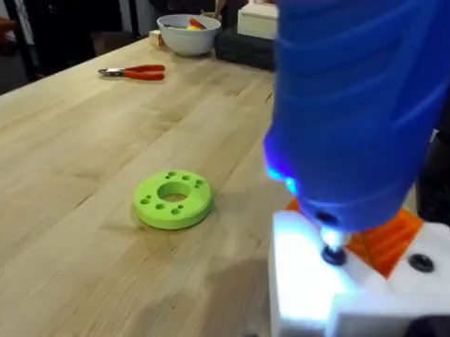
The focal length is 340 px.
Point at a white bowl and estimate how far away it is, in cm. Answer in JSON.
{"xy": [189, 34], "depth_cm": 78.0}
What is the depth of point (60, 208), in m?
0.39
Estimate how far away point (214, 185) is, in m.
0.45
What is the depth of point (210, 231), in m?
0.38
